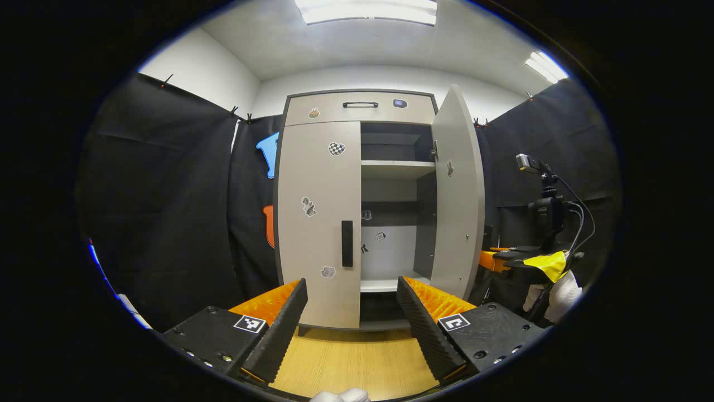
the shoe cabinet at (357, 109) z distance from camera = 486 millimeters.
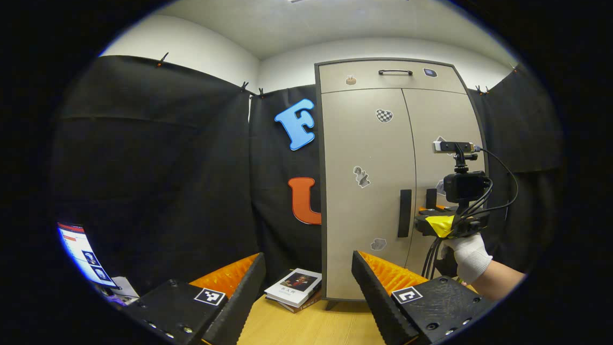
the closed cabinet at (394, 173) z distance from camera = 403 millimeters.
